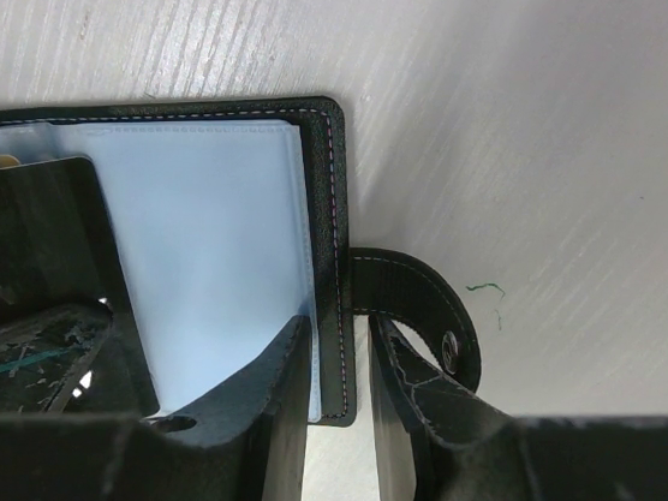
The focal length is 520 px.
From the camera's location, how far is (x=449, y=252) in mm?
142

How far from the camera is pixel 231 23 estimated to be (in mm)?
123

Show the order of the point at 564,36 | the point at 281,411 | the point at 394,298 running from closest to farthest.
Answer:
the point at 281,411, the point at 564,36, the point at 394,298

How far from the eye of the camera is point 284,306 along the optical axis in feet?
0.486

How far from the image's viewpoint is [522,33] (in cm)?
11.8

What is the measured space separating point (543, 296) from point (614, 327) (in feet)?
0.078

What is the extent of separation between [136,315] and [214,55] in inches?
3.11

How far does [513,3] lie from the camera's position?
0.378 feet

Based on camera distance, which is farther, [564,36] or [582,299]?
[582,299]

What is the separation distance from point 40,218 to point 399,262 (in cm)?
9.6

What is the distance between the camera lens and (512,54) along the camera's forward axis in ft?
0.393

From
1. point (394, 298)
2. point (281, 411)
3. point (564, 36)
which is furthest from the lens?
point (394, 298)

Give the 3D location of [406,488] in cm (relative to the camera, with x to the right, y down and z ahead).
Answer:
(0.9, 2.8, 5.9)

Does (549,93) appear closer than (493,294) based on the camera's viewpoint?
Yes

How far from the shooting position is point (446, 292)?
144mm

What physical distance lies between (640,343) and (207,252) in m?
0.128

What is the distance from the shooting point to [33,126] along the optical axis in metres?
0.134

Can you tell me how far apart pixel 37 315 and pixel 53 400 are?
2.4 centimetres

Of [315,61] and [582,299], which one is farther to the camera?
[582,299]

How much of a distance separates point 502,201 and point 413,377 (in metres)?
0.062

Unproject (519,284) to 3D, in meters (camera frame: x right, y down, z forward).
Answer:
(0.052, 0.009, 0.145)

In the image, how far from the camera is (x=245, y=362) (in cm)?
15.9

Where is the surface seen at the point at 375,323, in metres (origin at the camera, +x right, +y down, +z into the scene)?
(0.011, 0.019, 0.135)
